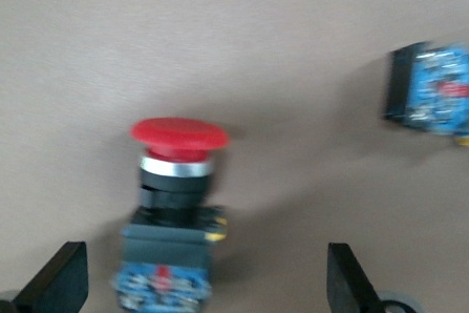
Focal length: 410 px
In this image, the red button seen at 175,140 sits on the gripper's left.
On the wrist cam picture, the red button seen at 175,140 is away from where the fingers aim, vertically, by 4.7 cm up.
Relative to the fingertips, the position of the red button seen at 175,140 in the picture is higher.
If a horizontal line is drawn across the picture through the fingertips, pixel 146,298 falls below it.
